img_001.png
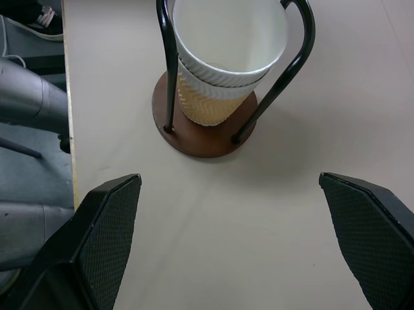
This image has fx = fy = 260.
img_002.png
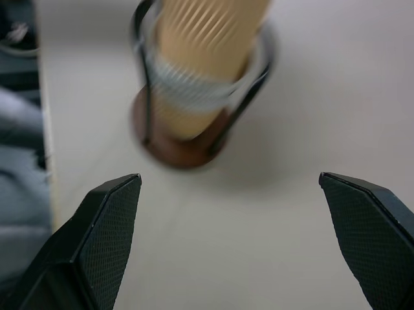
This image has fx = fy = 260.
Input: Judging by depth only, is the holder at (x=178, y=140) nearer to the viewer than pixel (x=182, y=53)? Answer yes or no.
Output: no
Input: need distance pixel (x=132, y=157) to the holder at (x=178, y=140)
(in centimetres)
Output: around 4.9 cm
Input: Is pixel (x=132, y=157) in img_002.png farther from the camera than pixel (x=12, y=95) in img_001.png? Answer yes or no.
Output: no
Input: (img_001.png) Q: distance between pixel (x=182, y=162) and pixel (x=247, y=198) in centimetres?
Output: around 7.3 cm
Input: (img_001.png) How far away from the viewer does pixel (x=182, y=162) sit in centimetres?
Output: around 24.7 cm
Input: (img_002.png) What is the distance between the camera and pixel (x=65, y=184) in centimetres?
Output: around 23.4 cm
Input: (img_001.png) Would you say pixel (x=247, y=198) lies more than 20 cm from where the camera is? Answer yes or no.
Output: yes
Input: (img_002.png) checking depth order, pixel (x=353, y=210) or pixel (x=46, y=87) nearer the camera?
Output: pixel (x=353, y=210)
